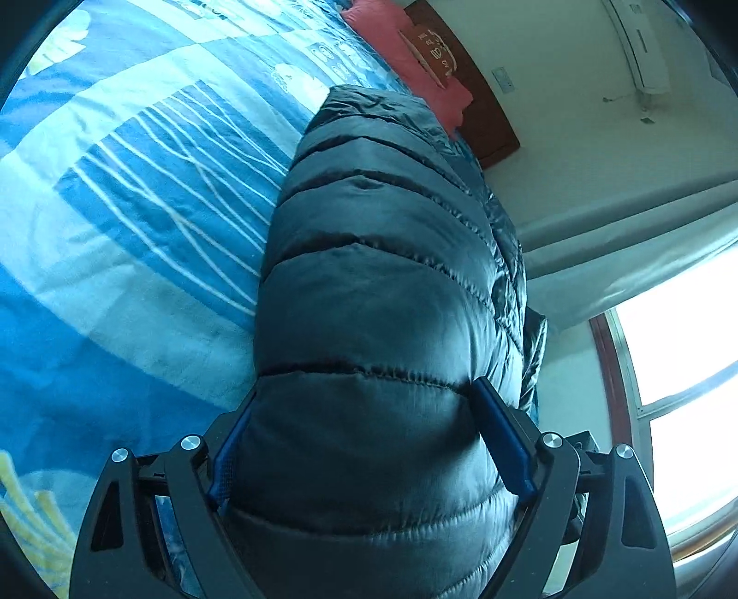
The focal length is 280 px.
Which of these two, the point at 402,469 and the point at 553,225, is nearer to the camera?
the point at 402,469

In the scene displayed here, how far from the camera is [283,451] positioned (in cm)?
7.6

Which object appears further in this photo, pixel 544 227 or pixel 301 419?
pixel 544 227

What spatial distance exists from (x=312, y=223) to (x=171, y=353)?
3.21 inches

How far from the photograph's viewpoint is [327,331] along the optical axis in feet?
0.293

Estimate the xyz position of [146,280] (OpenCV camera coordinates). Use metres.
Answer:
(-0.097, -0.012, 0.092)

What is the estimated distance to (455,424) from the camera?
0.298ft

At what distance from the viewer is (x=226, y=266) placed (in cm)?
13.1

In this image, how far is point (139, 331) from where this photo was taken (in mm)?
85

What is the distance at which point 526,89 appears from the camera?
114.9 centimetres

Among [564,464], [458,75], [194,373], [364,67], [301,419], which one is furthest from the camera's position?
[458,75]

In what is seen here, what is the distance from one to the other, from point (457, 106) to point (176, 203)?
1462 millimetres

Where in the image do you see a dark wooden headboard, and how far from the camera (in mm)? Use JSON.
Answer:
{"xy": [479, 111], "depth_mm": 1300}

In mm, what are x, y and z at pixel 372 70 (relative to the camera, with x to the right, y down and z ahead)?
(-1, -646, 567)

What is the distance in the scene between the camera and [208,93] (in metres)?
0.133

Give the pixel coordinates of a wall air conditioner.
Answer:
(639, 50)

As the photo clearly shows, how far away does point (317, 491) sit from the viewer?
69mm

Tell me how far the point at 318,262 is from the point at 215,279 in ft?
0.205

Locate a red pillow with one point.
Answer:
[405, 60]

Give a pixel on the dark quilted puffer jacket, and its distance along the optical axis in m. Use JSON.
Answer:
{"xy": [388, 285], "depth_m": 0.097}

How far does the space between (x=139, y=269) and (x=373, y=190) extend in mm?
109
